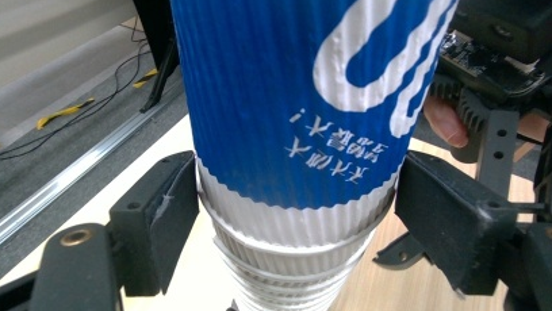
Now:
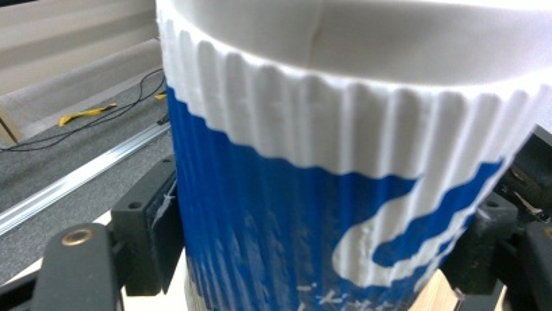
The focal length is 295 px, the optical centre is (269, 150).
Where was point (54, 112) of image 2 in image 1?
[30, 116]
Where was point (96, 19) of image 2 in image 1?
[54, 10]
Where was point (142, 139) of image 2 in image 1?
[127, 130]
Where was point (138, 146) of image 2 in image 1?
[124, 137]
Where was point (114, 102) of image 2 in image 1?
[91, 96]
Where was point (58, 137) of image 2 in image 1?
[39, 140]
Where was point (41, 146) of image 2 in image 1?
[22, 152]
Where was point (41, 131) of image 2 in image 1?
[20, 137]
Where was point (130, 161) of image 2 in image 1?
[118, 153]
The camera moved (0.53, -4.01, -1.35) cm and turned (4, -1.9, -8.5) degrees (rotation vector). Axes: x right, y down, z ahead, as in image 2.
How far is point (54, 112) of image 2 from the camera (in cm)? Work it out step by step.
In image 1: (30, 116)
Lens distortion: small
Corrected for the turn = (30, 116) rotated by (-4, 1.9, 8.5) degrees = (54, 104)
Disparity in y = 104 − 112 = -8 px, too small to triangulate
Depth ≈ 151.1 cm
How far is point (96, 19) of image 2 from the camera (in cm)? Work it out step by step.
In image 1: (54, 10)
Lens distortion: small
Corrected for the turn = (54, 10) rotated by (-4, 1.9, 8.5) degrees = (95, 10)
Disparity in y = 10 − 19 = -9 px, too small to triangulate
Depth ≈ 137.5 cm
